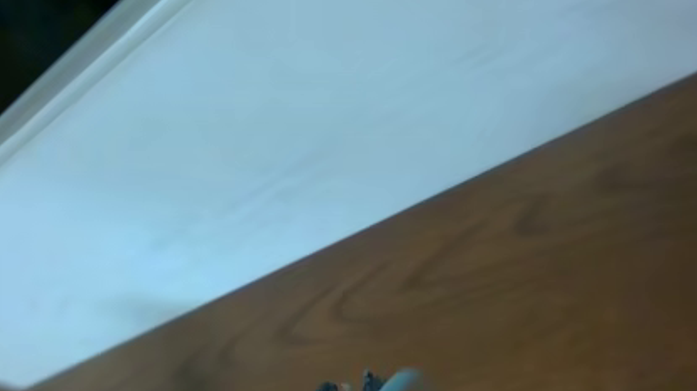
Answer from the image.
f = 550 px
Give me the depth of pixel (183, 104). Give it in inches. 22
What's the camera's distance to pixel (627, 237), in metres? 0.50
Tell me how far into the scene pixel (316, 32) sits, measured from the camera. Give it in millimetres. 499
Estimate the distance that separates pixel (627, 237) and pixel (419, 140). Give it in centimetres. 23
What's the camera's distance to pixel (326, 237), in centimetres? 72
